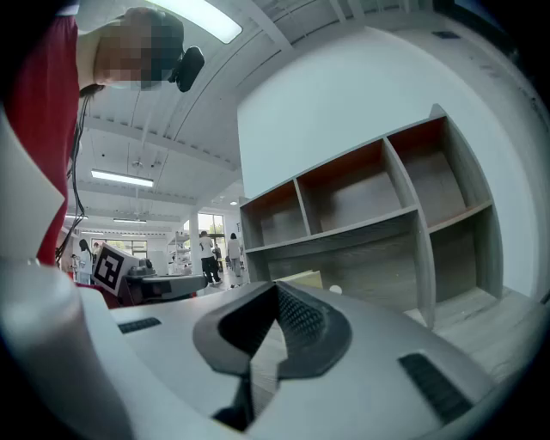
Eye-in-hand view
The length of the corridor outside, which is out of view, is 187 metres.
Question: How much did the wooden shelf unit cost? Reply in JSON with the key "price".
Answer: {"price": "can't tell from the photo"}

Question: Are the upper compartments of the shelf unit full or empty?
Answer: Empty

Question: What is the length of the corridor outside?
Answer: 187 metres

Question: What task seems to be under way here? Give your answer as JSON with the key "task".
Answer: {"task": "using a gripper at a desk with shelves, possibly to handle or place items"}

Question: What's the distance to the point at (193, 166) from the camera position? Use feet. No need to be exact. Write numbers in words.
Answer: Seven feet.

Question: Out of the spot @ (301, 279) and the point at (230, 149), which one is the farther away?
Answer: The point at (230, 149).

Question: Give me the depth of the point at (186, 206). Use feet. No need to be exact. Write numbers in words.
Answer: Twelve feet.

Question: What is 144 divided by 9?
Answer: 16

